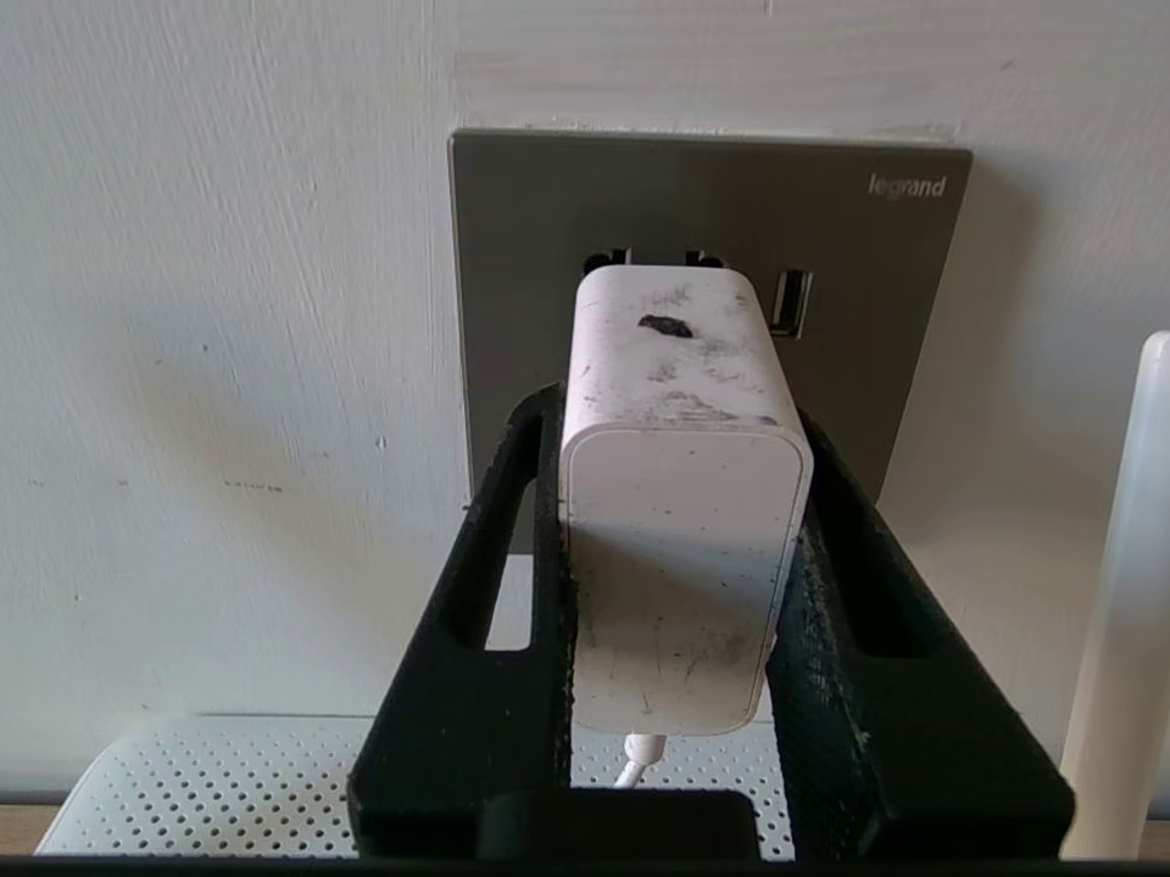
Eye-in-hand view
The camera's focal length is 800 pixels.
Give the adapter's coordinates in the camera frame, in mm, with axes x right, y down, z forward.
(12, 9, 97)
Where is the white router located with respect to the camera? Answer as x, y, z in mm, with axes x right, y down, z forward.
(-97, 84, 198)
Assuming the axes x right, y down, z forward, what is the location of the dark grey wall socket in mm relative to the camera?
(50, -30, 145)
